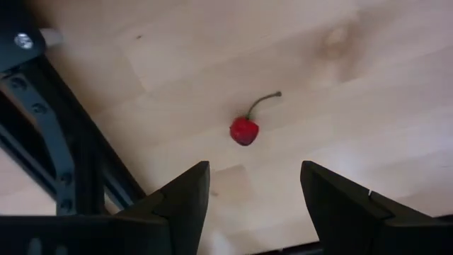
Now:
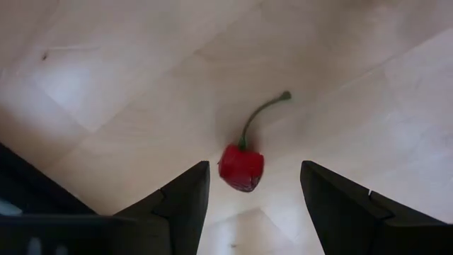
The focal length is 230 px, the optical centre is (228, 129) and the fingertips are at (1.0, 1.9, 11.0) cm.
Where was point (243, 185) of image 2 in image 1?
[244, 141]
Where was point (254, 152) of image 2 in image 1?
[253, 123]
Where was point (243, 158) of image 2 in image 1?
[246, 125]
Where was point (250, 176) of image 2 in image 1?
[250, 135]
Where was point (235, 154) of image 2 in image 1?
[242, 123]
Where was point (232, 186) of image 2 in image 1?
[236, 141]
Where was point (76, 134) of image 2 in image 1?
[134, 91]
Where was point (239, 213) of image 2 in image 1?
[228, 167]
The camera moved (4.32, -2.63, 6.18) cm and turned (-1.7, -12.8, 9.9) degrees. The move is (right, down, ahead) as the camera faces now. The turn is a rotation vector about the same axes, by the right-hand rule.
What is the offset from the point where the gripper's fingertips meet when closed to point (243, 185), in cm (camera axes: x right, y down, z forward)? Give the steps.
In image 1: (244, 141)
Lens distortion: small
With the camera's turn undone = (244, 141) rotated by (1.7, 12.8, -9.9) degrees = (298, 127)
Shift in y = 127 − 185 = -58 px
Pixels from centre = 127 − 129 = -2 px
Depth = (focal length × move down − pixels from centre × move ahead) ÷ shift = (230 × (-2.63) − (-2) × 6.18) ÷ (-58) = (-604.9 − (-12.36)) ÷ (-58) = -592.54 ÷ (-58) = 10.2 cm
Right of the camera = (x − centre x) × depth ÷ focal length = (243 − 228) × 10.2 ÷ 230 = 0.7 cm
Down from the camera = (y − centre y) × depth ÷ focal length = (185 − 129) × 10.2 ÷ 230 = 2.5 cm
Offset = (right, down, depth) − fingertips = (0.7, 2.5, 10.2) − (1.0, 1.9, 11.0) = (-0.3, 0.6, -0.8) cm
Would the fingertips close on that exact spot? yes
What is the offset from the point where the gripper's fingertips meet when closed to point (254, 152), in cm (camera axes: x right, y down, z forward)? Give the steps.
In image 1: (253, 123)
Lens distortion: small
With the camera's turn undone = (253, 123) rotated by (1.7, 12.8, -9.9) degrees = (305, 107)
Shift in x = 305 − 254 = 51 px
Pixels from centre = 305 − 228 = 77 px
Depth = (focal length × move right − pixels from centre × move ahead) ÷ shift = (230 × 4.32 − 77 × 6.18) ÷ 51 = (993.6 − 475.86) ÷ 51 = 517.74 ÷ 51 = 10.2 cm
Right of the camera = (x − centre x) × depth ÷ focal length = (254 − 228) × 10.2 ÷ 230 = 1.2 cm
Down from the camera = (y − centre y) × depth ÷ focal length = (152 − 129) × 10.2 ÷ 230 = 1.0 cm
Offset = (right, down, depth) − fingertips = (1.2, 1.0, 10.2) − (1.0, 1.9, 11.0) = (0.2, -0.9, -0.8) cm
Would the fingertips close on that exact spot? maybe
